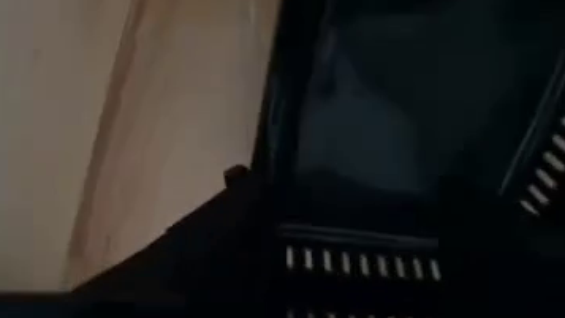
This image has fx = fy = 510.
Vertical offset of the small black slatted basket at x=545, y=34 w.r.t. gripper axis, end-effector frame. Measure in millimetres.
Up by 24 mm
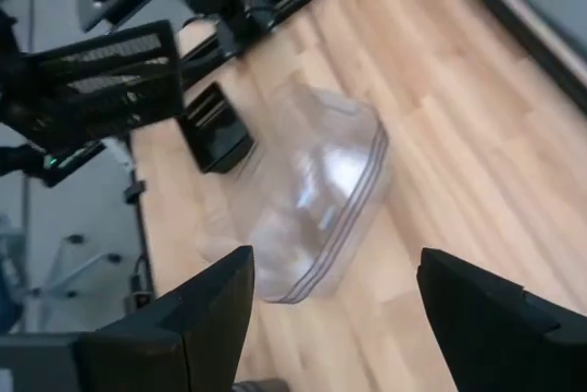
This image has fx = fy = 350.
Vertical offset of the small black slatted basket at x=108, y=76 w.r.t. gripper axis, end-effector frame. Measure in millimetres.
Up by 46 mm
